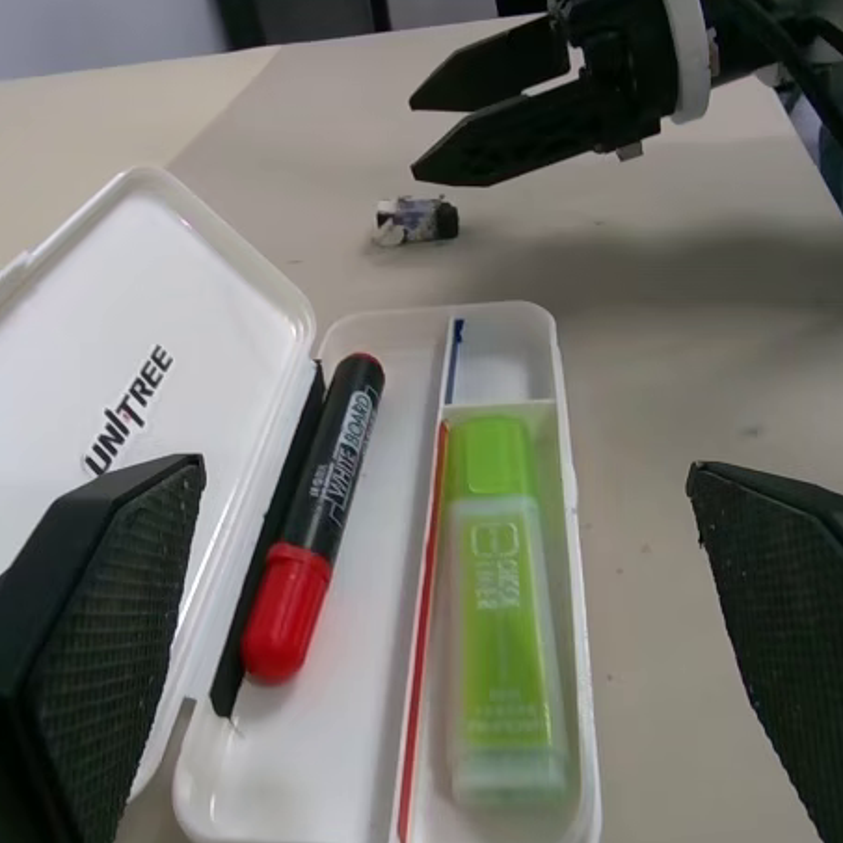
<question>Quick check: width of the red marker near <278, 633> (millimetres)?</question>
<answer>16 millimetres</answer>
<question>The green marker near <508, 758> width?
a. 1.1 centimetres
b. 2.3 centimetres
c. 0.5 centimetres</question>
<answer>b</answer>
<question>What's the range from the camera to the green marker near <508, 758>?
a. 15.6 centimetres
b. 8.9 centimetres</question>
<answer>a</answer>
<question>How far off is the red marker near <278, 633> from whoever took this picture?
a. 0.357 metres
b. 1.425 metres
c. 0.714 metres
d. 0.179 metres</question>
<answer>d</answer>
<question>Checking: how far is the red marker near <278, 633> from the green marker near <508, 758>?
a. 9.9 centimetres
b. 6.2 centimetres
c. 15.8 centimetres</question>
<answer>b</answer>
